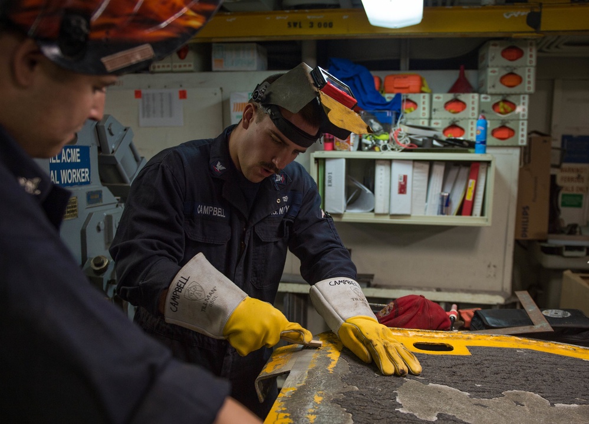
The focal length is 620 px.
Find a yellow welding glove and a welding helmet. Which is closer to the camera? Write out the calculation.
Yellow welding glove: at (225, 309), depth ≈ 150.0 cm
Welding helmet: at (308, 93), depth ≈ 166.0 cm
Compare the depths: 150.0 < 166.0
Answer: yellow welding glove
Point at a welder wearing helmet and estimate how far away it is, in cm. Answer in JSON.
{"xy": [244, 240], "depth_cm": 181.1}
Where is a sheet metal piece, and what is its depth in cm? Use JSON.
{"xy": [531, 314], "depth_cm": 198.4}
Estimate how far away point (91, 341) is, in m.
0.918
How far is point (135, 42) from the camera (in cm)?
101.5
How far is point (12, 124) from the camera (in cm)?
97.2
